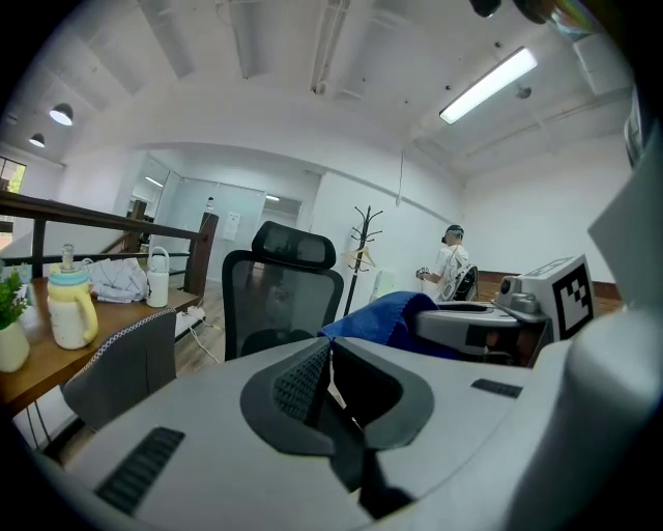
The person at (451,272) and the chair at (281,302): which is further from the camera? the person
which of pixel (307,222) and pixel (373,234) does the camera see from farther away pixel (307,222)
How far is pixel (213,233) beyond pixel (296,301) as seen from the camera? Answer in m. 0.98 m
depth from camera for pixel (363,176)
Answer in m. 1.83 m
distance from camera to pixel (280,290)? Answer in m. 0.63 m
Report the depth value at pixel (413,192). Answer in m. 1.99 m
The person at (451,272) and the chair at (281,302): distance? Answer in m. 1.51 m
